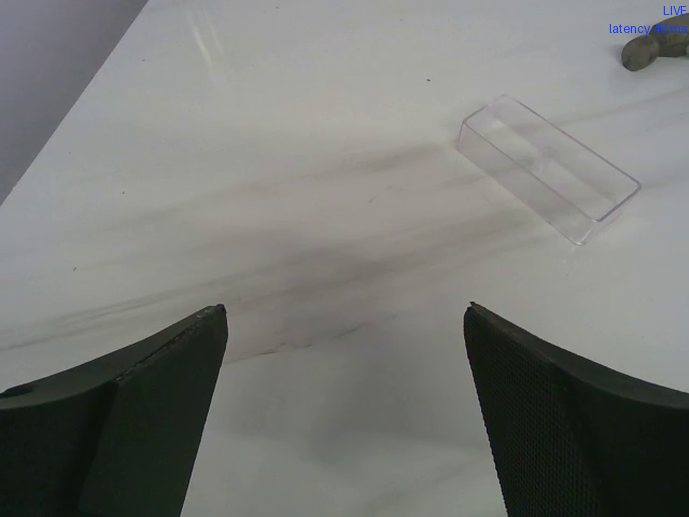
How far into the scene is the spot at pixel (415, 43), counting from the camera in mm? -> 313 mm
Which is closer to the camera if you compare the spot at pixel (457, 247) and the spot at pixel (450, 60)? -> the spot at pixel (457, 247)
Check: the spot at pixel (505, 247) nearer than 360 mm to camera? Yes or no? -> yes
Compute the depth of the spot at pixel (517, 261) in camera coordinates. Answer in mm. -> 219 mm
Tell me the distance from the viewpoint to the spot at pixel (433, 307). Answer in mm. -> 209 mm
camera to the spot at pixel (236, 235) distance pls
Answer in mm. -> 240 mm
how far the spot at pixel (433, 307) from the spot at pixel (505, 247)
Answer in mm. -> 53 mm
